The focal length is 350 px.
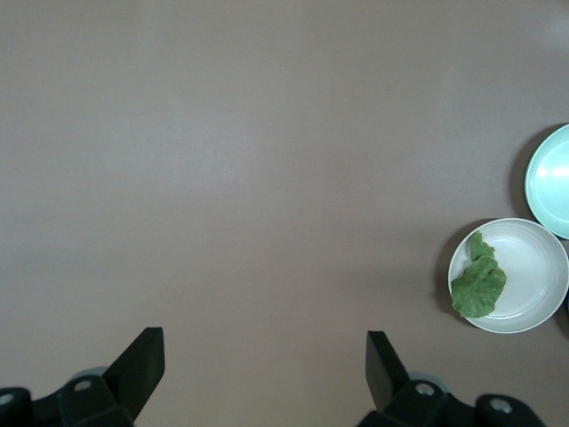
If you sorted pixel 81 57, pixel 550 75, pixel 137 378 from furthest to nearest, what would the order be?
pixel 81 57 → pixel 550 75 → pixel 137 378

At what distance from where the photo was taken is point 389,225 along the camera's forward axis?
0.597 meters

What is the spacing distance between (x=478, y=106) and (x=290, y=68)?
32.1 centimetres

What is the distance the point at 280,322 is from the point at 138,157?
39.0 centimetres

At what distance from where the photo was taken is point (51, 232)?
0.631 m

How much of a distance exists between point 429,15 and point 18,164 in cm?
76.4

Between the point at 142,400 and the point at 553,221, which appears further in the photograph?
the point at 553,221

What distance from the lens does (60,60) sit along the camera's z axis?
60.0 centimetres

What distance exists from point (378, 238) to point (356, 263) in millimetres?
57

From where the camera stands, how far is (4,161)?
623 mm

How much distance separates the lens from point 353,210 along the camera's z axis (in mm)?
598

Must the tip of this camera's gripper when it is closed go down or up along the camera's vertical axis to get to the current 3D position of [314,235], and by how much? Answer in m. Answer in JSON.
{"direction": "up", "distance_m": 0.031}

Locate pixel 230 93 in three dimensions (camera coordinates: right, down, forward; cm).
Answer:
(-9.7, -21.2, 59.0)

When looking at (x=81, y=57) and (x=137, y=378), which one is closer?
(x=137, y=378)

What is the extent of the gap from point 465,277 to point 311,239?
0.879 ft

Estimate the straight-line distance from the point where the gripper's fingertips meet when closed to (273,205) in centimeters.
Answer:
44.8

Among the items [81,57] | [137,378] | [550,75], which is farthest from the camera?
[81,57]

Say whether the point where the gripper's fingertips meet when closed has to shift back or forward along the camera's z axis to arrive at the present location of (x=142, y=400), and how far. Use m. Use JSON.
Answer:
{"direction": "back", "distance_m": 0.036}

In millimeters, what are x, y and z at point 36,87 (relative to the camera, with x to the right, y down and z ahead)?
(-445, -231, 607)

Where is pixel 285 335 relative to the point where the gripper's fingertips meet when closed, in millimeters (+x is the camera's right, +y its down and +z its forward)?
(8, 153, 461)

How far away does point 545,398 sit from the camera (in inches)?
23.98

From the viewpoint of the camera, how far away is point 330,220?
1.974 feet

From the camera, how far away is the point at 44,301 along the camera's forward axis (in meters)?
0.645

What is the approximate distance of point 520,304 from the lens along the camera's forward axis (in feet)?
1.935

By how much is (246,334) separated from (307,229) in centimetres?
22.1

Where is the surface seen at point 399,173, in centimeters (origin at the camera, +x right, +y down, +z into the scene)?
(19.2, -7.4, 58.8)
